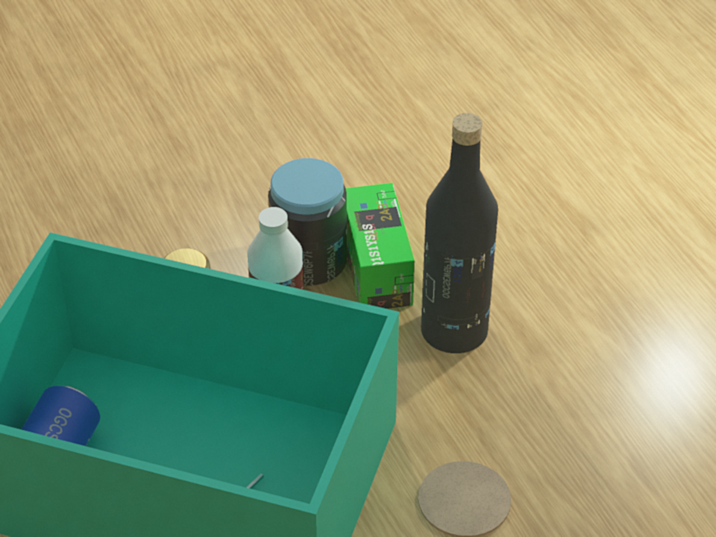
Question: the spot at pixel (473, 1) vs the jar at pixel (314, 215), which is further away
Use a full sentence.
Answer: Of the spot at pixel (473, 1) and the jar at pixel (314, 215), the one with the larger depth is the spot at pixel (473, 1).

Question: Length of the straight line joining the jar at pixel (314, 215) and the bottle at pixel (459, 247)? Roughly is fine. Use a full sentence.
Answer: From the jar at pixel (314, 215) to the bottle at pixel (459, 247) it is 0.2 m.

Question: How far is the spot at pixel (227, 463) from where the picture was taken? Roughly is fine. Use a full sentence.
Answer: The spot at pixel (227, 463) lies at roughly 1.7 m from the camera.

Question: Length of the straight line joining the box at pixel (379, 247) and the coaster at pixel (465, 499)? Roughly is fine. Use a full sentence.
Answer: The coaster at pixel (465, 499) lies at a distance from the box at pixel (379, 247) of about 0.3 m.

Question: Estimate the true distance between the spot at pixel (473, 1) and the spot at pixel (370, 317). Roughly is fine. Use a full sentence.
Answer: The segment joining the spot at pixel (473, 1) and the spot at pixel (370, 317) has a length of 0.8 m.

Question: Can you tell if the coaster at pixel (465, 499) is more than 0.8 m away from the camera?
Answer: Yes.

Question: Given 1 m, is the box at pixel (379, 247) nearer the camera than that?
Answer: No.

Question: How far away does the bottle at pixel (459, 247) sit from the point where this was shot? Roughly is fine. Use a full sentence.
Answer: The bottle at pixel (459, 247) has a depth from the camera of 1.7 m.

